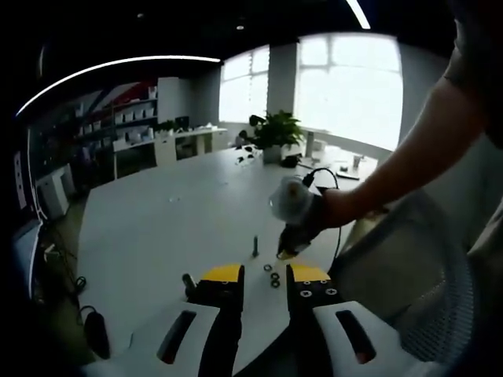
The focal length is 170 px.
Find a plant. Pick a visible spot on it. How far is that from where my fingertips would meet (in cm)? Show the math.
Where the fingertips would meet: at (259, 256), depth ≈ 12.4 cm
Plant: at (278, 129), depth ≈ 98.1 cm
Ahead = object depth - fingertip depth = 98.1 - 12.4 = 85.7 cm
Right of the fingertips ≈ 9.8 cm
Down from the fingertips ≈ -43.8 cm
Distance = √(ahead² + right² + down²) = √(85.7² + 9.8² + (-43.8)²) = 96.7 cm
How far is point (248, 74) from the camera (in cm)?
302.4
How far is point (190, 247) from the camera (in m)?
0.40
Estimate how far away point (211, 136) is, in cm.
324.4
